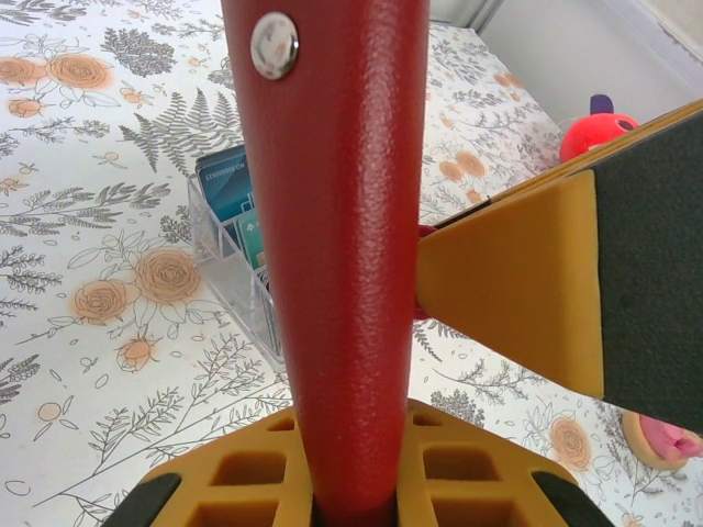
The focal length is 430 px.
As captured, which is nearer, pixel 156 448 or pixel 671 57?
pixel 156 448

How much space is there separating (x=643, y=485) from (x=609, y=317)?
0.386m

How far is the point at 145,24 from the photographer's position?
399 millimetres

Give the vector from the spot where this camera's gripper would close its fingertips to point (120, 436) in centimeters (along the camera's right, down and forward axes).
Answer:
(-11.9, 5.4, 12.8)

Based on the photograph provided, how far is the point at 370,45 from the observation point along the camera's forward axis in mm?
44

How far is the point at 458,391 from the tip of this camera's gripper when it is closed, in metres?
0.250

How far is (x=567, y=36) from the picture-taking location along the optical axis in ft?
2.332

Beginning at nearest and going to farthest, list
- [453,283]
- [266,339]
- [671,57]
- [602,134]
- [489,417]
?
[453,283] < [266,339] < [489,417] < [602,134] < [671,57]

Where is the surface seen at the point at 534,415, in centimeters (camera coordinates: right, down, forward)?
(14.7, 12.0, 33.8)

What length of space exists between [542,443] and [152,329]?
291 millimetres

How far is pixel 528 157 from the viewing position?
568 mm

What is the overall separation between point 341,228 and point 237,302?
23.5cm

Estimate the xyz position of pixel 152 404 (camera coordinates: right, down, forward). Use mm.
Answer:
(-107, 77, 235)

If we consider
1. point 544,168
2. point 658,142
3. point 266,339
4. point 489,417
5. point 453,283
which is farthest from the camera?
point 544,168

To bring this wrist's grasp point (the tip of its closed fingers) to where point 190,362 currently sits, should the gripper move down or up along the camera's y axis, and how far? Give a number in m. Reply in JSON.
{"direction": "down", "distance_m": 0.024}

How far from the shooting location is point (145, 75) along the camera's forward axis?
0.364m

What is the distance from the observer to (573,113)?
0.728 m

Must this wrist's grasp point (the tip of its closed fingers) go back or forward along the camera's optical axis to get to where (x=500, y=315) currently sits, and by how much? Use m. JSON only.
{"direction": "back", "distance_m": 0.020}

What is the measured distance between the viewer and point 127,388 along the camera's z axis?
23.4 centimetres

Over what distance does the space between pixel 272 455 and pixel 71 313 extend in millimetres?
225

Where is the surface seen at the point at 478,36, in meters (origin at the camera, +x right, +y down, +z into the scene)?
(0.241, -0.416, 0.785)

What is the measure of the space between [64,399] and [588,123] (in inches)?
23.08

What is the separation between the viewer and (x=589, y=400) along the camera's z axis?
373mm

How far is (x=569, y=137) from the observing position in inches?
21.13

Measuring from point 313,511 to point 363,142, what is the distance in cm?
5.0

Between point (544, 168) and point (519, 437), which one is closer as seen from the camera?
point (519, 437)

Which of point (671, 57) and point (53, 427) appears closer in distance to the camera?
point (53, 427)
